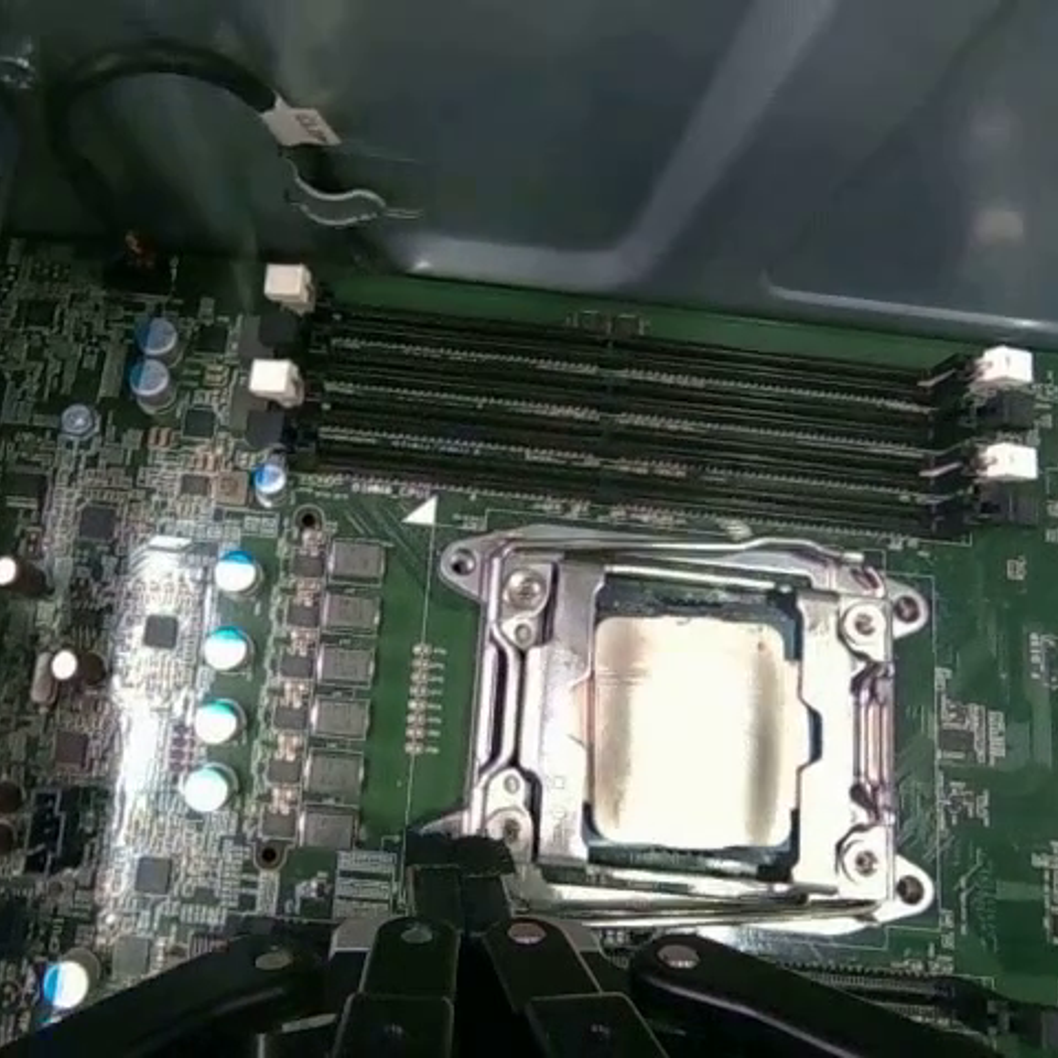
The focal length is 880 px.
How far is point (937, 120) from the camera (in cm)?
13.4
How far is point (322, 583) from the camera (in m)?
0.180
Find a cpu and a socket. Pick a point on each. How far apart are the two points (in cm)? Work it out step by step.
Cpu: pixel (693, 715), depth ≈ 17.0 cm
Socket: pixel (516, 728), depth ≈ 17.1 cm
Offset across the image ≈ 3.5 cm
Depth offset = 17.1 - 17.0 = 0.1 cm
Total distance = √(offset across the image² + depth offset²) = √(3.5² + 0.1²) = 3.5 cm
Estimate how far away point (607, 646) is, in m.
0.172
